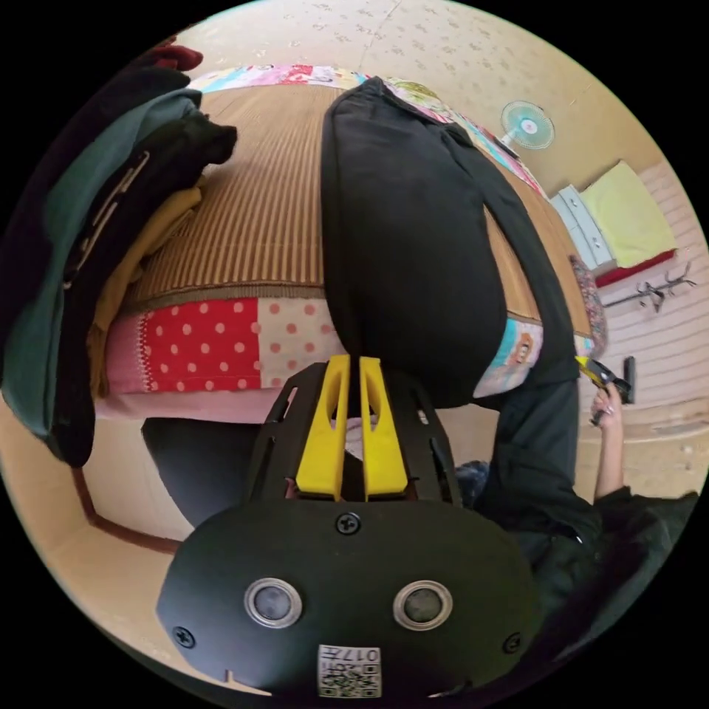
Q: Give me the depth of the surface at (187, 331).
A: ~0.160 m
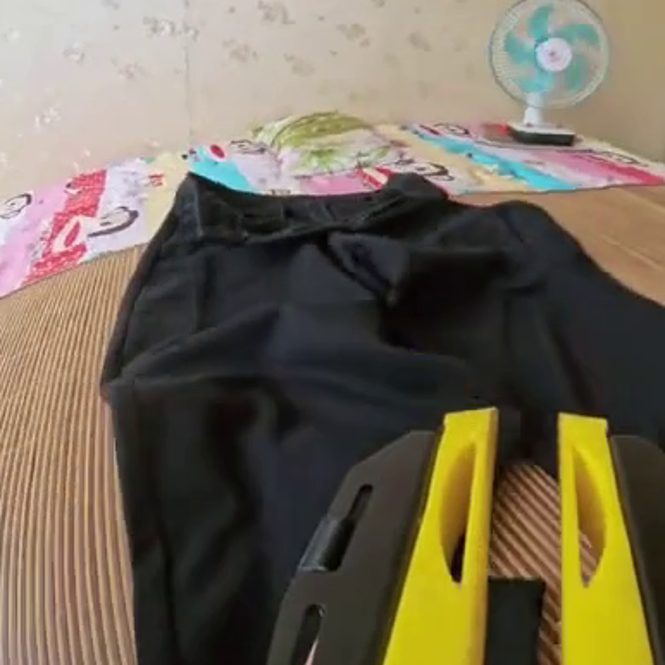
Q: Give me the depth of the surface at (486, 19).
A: ~1.672 m
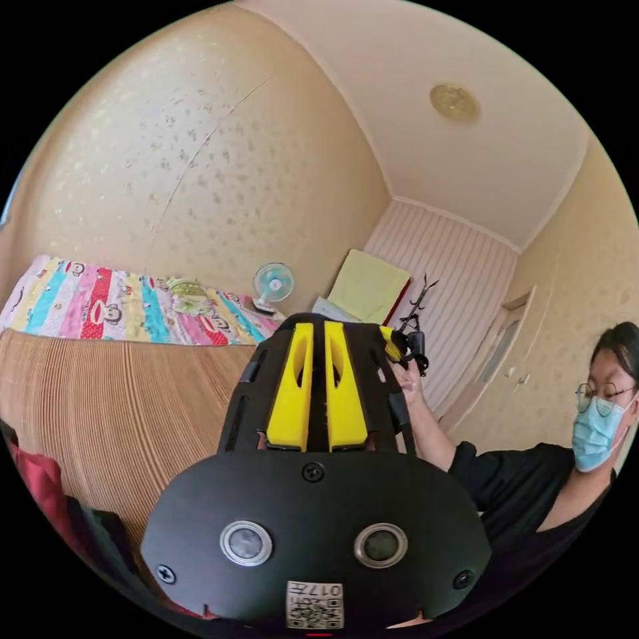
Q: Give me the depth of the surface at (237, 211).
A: ~1.458 m
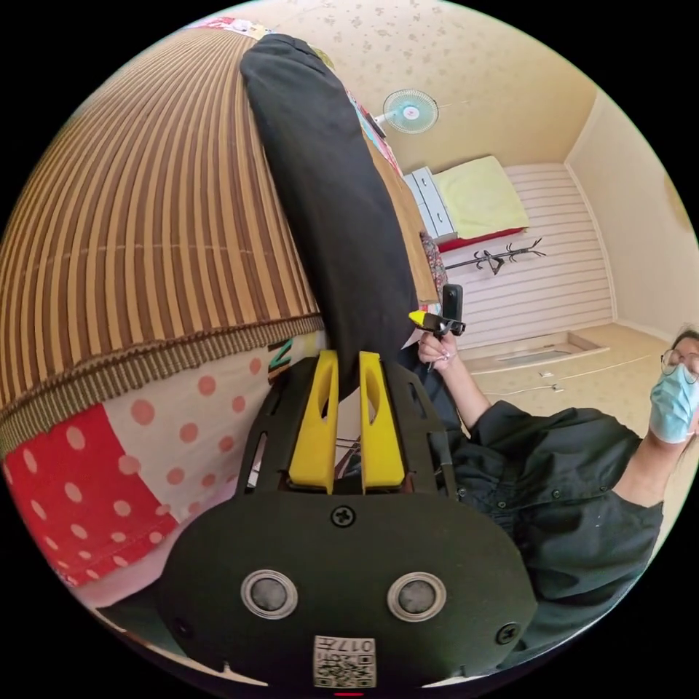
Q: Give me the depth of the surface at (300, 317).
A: ~0.145 m
